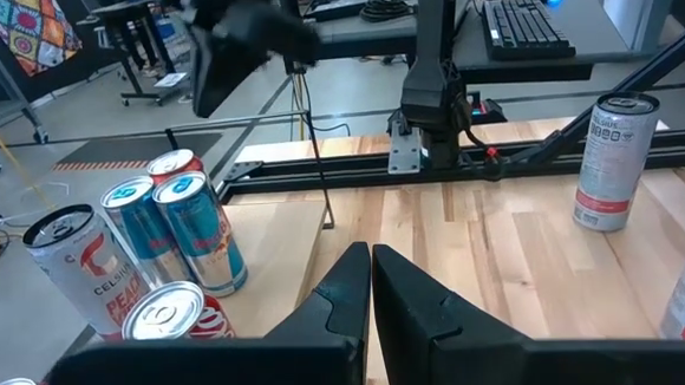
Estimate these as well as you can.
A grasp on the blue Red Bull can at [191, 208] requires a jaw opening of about 51 mm.
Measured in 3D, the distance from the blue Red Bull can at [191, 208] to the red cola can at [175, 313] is 129 mm.
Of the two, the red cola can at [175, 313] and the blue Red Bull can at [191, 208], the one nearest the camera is the red cola can.
